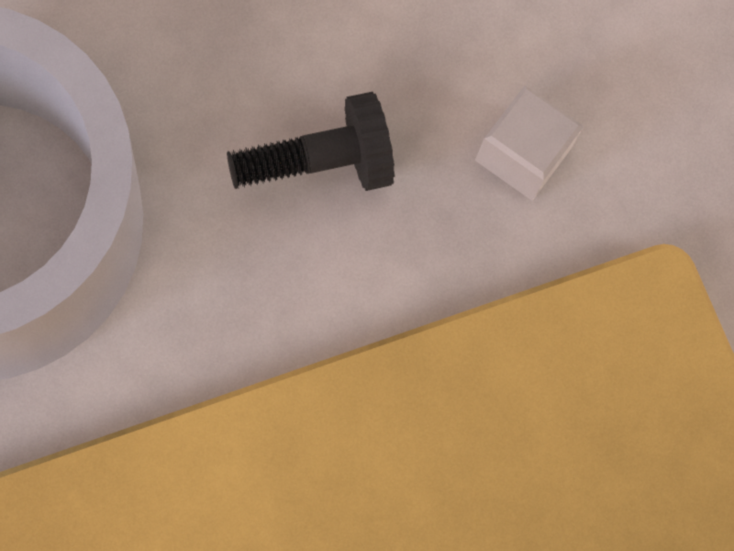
Need depth of the cube at pixel column 528, row 142 from the camera. Use inches.
=> 18.0 in
Calculate the distance from the cube at pixel column 528, row 142 to the bolt at pixel column 326, row 150. Use inches.
=> 2.4 in
Give the depth of the bolt at pixel column 326, row 150 relative to the camera. Use inches.
=> 17.8 in
How far off is the point at column 162, row 440 from whoever took this picture (inches)?
=> 17.1 in
Need depth of the point at column 567, row 287 from the camera. Use inches.
=> 17.9 in
distance from camera to the point at column 23, row 259 (inches)?
=> 18.0 in
Along the viewing direction, how far away is the point at column 459, row 335 (inches)?
=> 17.7 in
The point at column 395, row 455 to the point at column 61, row 325, how far (inches)?
=> 4.0 in
